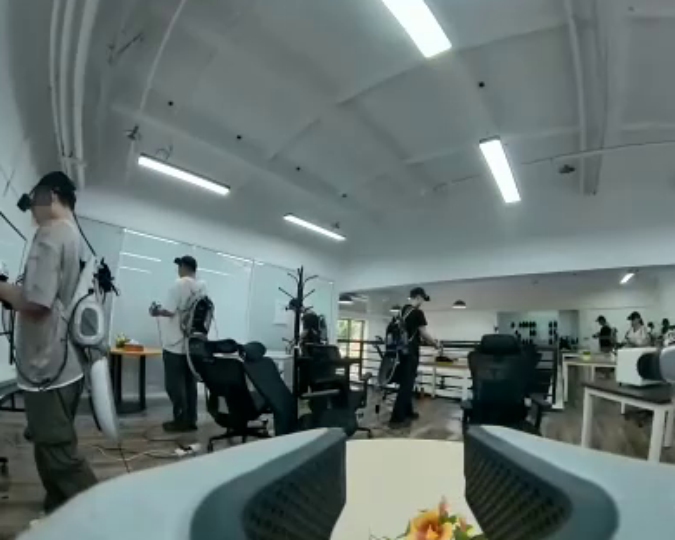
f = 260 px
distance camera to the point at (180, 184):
4.157 meters.
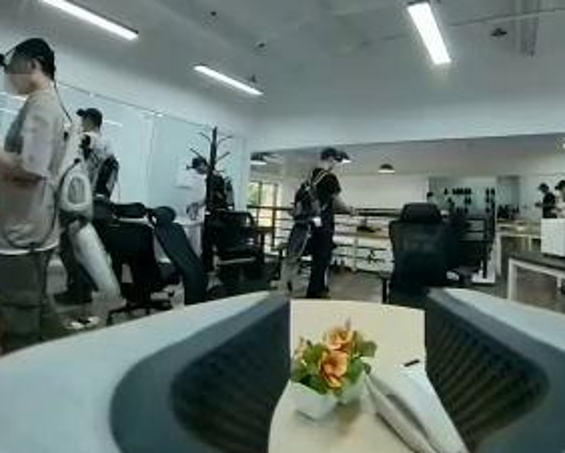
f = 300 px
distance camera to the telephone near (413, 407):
0.448 meters.
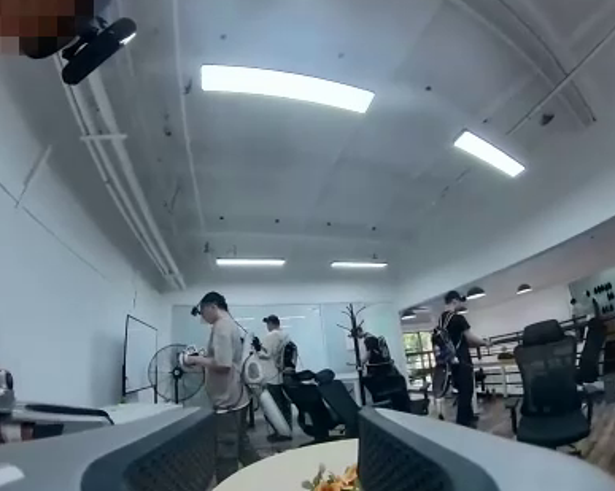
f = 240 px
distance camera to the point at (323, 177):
3.685 meters.
